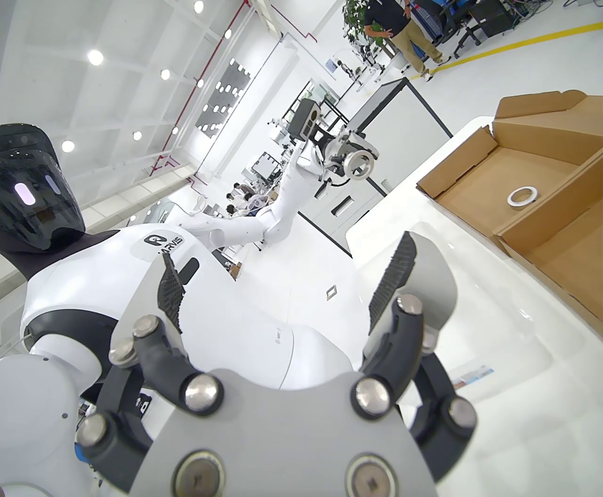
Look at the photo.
Operator: Tell me the distance between the camera and the surface at [257, 77]. Roughly is fine.
Robot: 17 ft
Operator: The surface at [92, 130] vs the surface at [485, 47]: how much deeper into the scene is the first? Roughly is fine.
Robot: 5 ft
Operator: Say which is nearer to the lens: the surface at [90, 147] or the surface at [469, 56].
Robot: the surface at [469, 56]
Operator: What's farther from the viewpoint: the surface at [435, 373] or the surface at [328, 363]?
Robot: the surface at [328, 363]
Operator: Taking depth into account, what's the distance between the surface at [257, 77] and the surface at [485, 47]? Roughly is fine.
Robot: 15 ft
Operator: I want to know how far the surface at [328, 363] is from the surface at [90, 147]. Roughly is fine.
Robot: 18 ft
Operator: how far between the surface at [92, 130] and the surface at [469, 56]
Roughly is fine.
Robot: 19 ft
